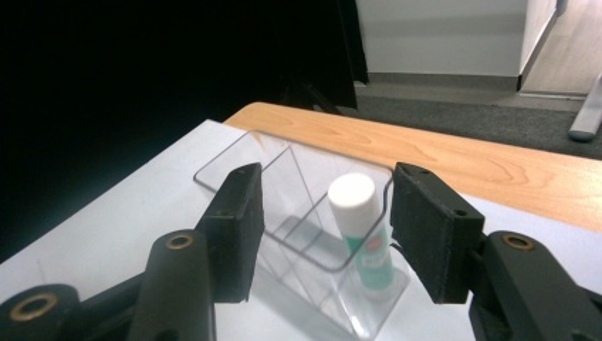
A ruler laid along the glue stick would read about 6.9 cm.
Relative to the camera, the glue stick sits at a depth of 16.0 cm.
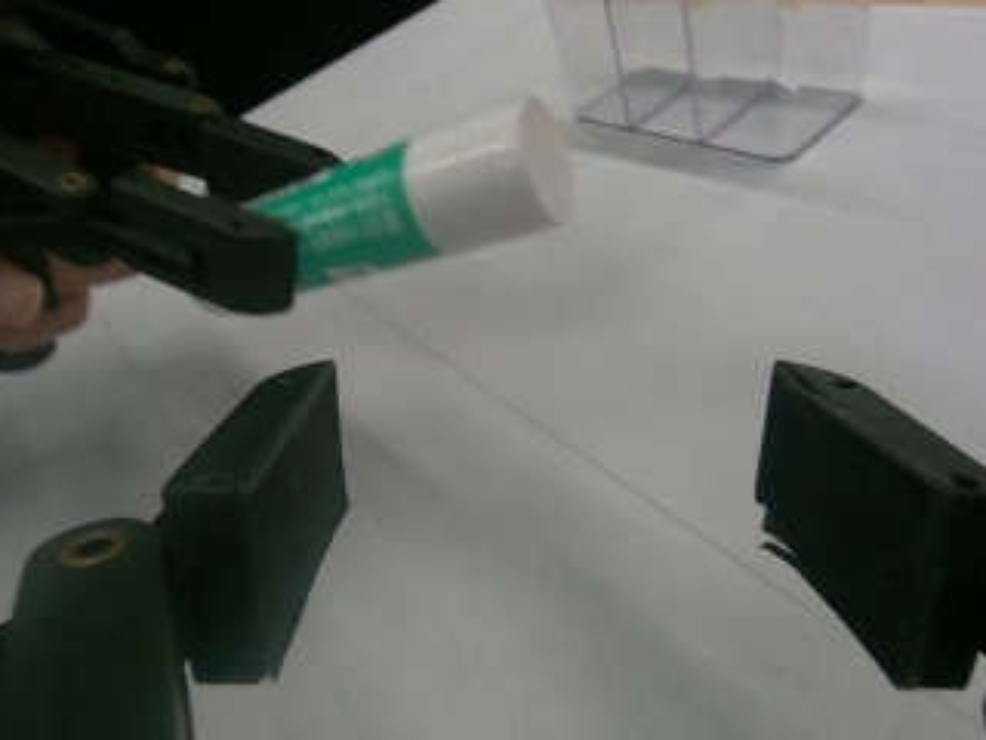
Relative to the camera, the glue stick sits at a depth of 13.3 cm.
